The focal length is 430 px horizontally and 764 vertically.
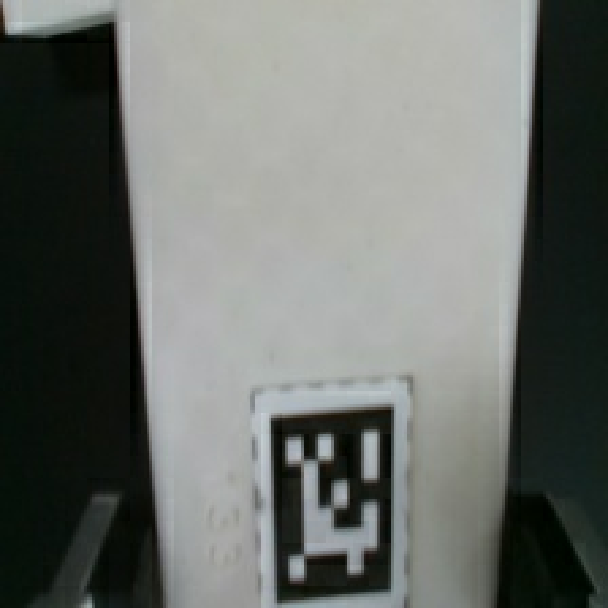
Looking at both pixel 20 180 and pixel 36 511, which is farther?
pixel 36 511

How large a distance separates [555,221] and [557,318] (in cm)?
3.2

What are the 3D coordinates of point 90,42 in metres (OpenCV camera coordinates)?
(-0.109, -0.072, 0.216)

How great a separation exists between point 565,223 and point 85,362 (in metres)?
0.270

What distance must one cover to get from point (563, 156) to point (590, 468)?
0.361 feet

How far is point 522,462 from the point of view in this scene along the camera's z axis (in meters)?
0.257

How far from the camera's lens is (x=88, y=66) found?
0.217 meters

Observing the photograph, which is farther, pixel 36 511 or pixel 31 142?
pixel 36 511

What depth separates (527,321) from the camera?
0.242m

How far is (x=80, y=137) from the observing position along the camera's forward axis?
22.3 centimetres

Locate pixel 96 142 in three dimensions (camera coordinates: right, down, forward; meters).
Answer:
(-0.110, -0.046, 0.224)

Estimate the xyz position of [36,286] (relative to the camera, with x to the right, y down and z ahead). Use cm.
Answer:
(-14.9, -0.4, 23.6)

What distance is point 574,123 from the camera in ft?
0.741

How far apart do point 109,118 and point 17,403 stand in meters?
0.111

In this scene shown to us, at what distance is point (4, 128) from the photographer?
22.2 cm

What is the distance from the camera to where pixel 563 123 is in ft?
0.741

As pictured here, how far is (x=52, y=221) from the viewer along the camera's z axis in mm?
230

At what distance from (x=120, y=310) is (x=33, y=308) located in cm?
4.7

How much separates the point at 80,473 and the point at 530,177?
272 millimetres

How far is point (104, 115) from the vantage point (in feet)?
0.727
